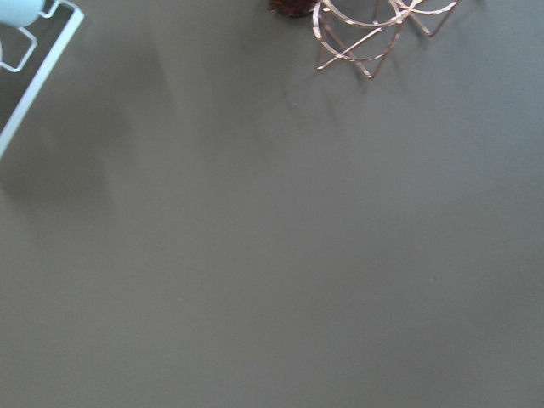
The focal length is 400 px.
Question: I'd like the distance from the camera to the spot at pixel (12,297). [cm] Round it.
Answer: 41

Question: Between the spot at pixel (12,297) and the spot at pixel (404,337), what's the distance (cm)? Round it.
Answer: 41

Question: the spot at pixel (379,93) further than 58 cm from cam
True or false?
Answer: False

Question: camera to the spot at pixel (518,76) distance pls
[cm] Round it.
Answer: 43

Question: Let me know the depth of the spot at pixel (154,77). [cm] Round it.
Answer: 43

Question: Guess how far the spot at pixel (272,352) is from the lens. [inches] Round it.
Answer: 16

